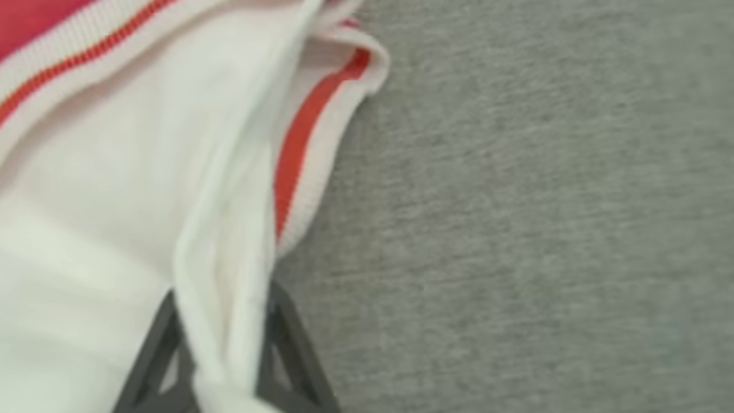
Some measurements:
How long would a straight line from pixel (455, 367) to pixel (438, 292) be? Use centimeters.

The distance is about 1.2 cm.

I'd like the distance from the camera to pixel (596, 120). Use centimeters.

About 13.3 cm.

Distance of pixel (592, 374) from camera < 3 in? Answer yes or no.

no

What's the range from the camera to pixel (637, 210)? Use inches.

Estimated at 5.0 in.

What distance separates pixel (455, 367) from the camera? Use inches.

Its depth is about 4.4 in.

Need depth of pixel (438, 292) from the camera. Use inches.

Around 4.6 in.

